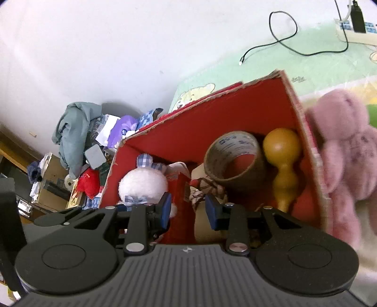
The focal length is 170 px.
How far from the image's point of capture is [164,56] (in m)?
0.557

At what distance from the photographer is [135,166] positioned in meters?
0.334

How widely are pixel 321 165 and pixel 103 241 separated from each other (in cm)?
13.2

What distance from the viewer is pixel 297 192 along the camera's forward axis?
0.195 meters

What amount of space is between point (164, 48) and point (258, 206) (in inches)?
22.18

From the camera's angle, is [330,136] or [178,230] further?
[178,230]

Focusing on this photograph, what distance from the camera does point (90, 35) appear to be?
1.577ft

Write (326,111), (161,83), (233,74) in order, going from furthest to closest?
(161,83) → (233,74) → (326,111)

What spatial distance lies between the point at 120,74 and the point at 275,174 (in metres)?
0.681

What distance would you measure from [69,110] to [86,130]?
136 mm

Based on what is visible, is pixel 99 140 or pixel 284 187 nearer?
pixel 284 187

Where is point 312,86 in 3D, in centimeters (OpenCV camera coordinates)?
(24.7, -13.2, 26.7)

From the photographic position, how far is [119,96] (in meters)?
0.754

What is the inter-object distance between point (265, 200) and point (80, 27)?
0.784 m

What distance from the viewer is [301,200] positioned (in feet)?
0.627

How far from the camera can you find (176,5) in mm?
387

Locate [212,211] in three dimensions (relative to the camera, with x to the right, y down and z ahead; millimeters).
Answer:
(15, 36, 104)

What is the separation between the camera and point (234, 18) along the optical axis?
0.400 metres

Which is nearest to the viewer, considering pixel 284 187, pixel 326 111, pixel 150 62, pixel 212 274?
pixel 212 274

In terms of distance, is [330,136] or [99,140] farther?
[99,140]

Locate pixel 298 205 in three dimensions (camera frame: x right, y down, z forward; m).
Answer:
(0.145, 0.069, 0.191)

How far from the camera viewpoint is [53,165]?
96.3 cm

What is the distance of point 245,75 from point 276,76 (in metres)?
0.285
